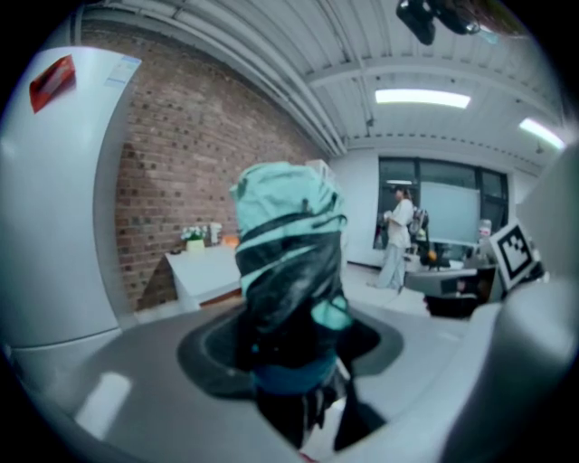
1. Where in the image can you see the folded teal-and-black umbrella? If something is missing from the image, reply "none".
(289,290)
